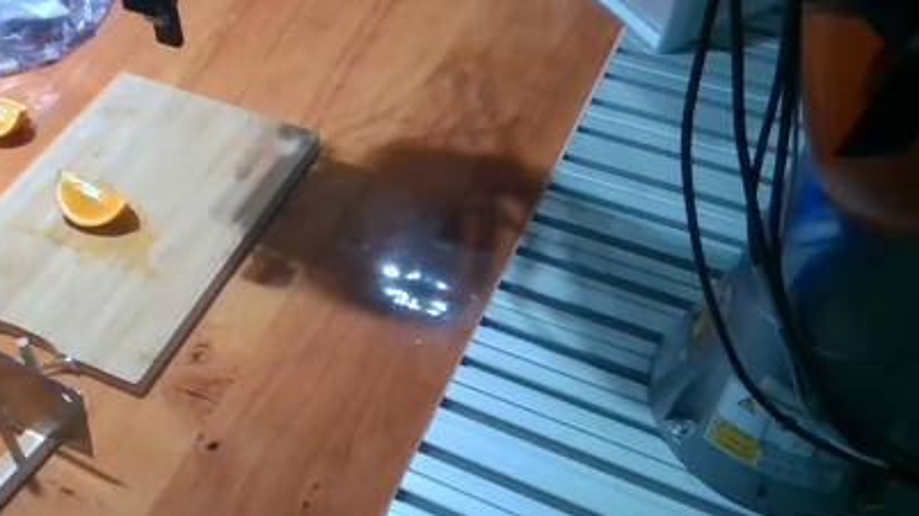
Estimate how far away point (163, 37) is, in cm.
79.7
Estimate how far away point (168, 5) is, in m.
0.772
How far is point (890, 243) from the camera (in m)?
0.520
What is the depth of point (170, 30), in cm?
79.7
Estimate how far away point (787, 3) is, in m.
0.527
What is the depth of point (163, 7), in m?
0.775
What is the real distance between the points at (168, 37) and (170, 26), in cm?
0.9
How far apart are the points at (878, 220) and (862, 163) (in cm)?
3.2
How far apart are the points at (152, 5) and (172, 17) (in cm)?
3.4
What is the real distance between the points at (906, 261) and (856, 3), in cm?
13.4
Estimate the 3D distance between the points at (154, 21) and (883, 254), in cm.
51.5
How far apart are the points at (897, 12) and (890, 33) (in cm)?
0.9
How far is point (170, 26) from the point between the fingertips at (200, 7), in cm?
5.4
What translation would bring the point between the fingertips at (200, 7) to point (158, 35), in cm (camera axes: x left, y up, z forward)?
2.6, -2.9, -3.9
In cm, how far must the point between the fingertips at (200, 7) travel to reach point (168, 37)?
5.7
